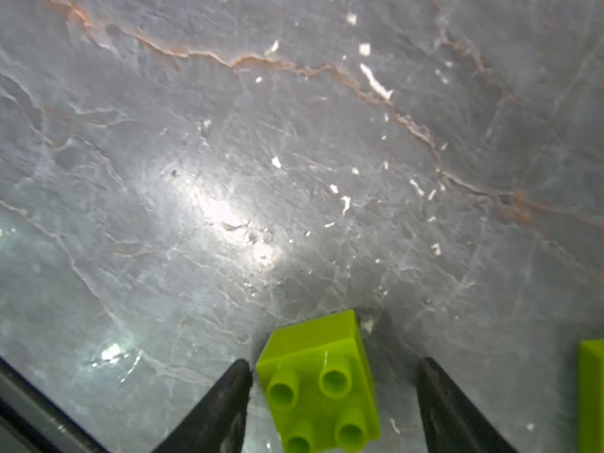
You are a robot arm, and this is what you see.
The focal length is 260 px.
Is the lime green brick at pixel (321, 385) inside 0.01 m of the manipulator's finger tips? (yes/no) No.
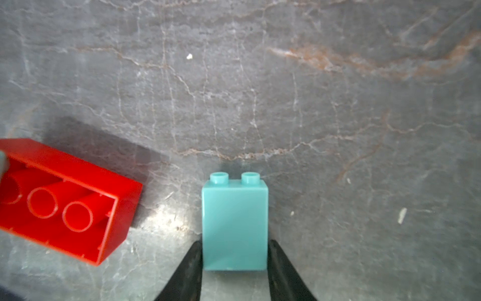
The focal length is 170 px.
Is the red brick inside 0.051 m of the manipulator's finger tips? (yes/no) No.
